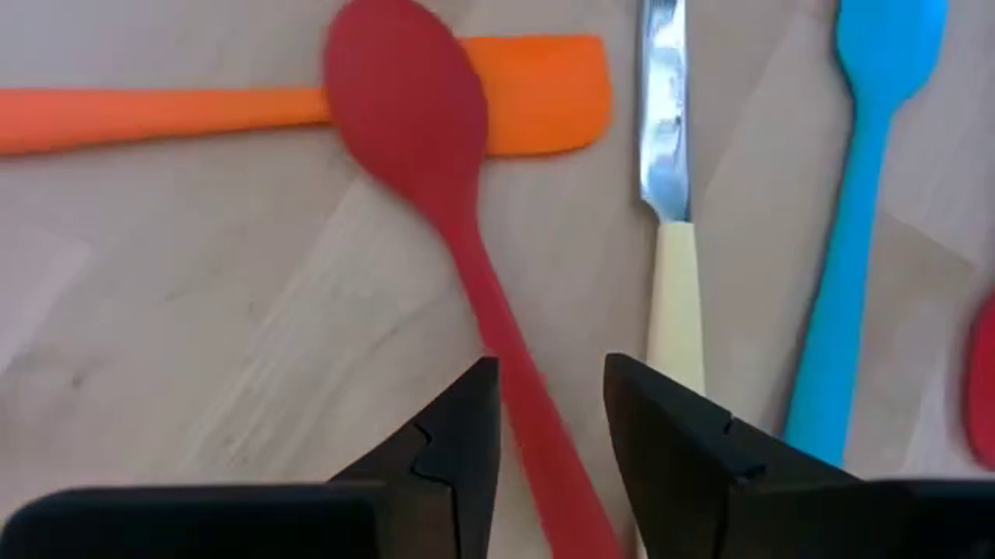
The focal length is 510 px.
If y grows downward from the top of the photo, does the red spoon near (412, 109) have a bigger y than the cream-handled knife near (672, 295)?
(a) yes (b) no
b
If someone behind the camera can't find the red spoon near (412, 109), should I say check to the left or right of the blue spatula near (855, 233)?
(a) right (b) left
b
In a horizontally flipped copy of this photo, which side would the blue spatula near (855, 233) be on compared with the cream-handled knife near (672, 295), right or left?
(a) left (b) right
a
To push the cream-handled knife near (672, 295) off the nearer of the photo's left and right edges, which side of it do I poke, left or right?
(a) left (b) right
a
